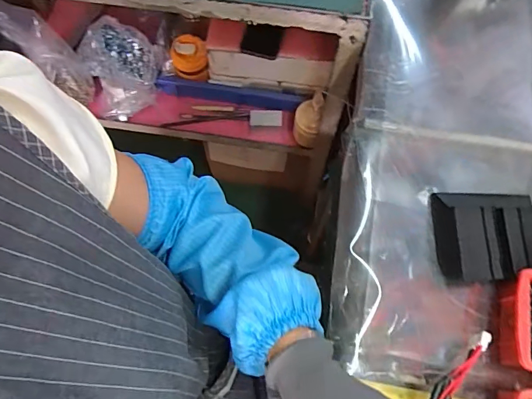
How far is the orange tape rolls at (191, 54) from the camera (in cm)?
93.9
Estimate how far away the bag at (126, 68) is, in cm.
93.6
